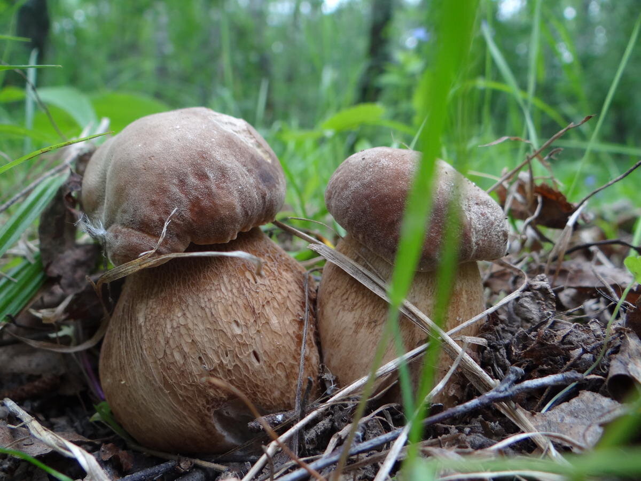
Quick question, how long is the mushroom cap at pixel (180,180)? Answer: 58 millimetres
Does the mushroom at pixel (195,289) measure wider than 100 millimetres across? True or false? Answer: False
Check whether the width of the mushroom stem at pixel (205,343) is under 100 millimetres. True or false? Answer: True
